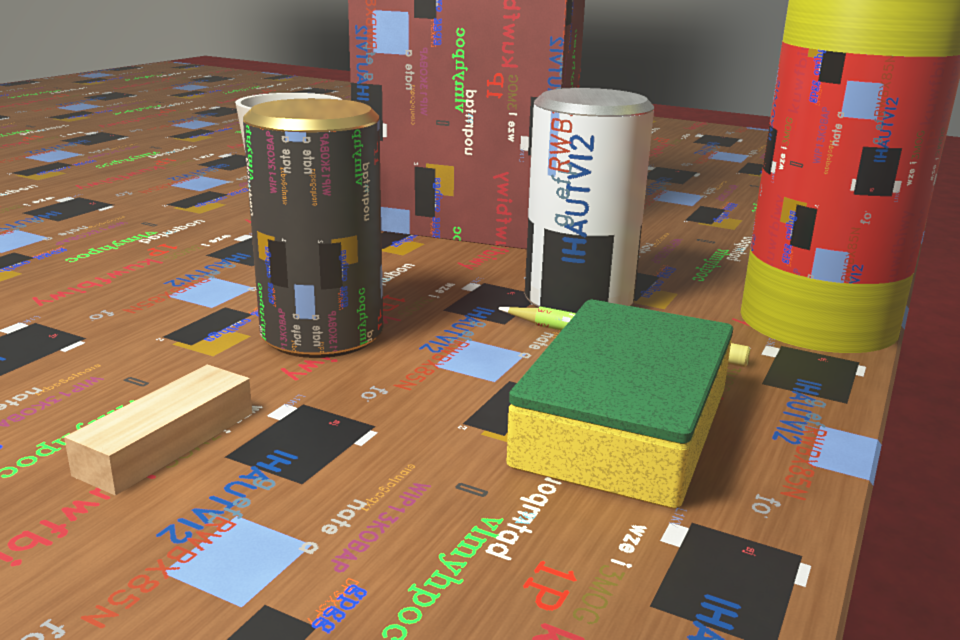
The vector from the spot at pixel (x=350, y=148) to the block at (x=157, y=428) has a length of 15.5 centimeters.
Depth-wise, the can at (x=316, y=224) exceeds the sponge at (x=621, y=401) by 7.7 centimeters.
The distance of the can at (x=316, y=224) from the sponge at (x=621, y=401) is about 17.3 centimeters.
The camera depth at the block at (x=157, y=428) is 35.5 centimeters.
The photo places the spot at pixel (x=836, y=239) at a depth of 45.8 centimeters.
